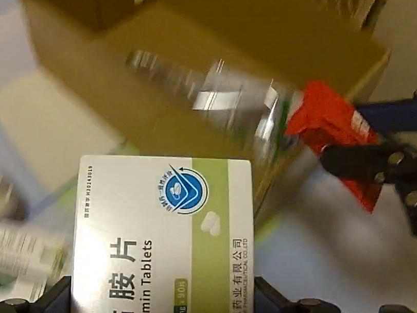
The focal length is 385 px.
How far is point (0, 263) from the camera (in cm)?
30.9
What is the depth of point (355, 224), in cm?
35.5
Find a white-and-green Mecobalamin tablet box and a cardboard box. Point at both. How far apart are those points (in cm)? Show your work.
White-and-green Mecobalamin tablet box: pixel (162, 265), depth ~ 13.5 cm
Cardboard box: pixel (172, 32), depth ~ 49.0 cm
Difference in the image plane ~ 24.0 cm
Depth difference = 49.0 - 13.5 = 35.5 cm
Straight-line distance = sqrt(difference in the image plane**2 + depth difference**2) = sqrt(24.0**2 + 35.5**2) = 42.9 cm
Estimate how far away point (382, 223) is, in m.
0.355
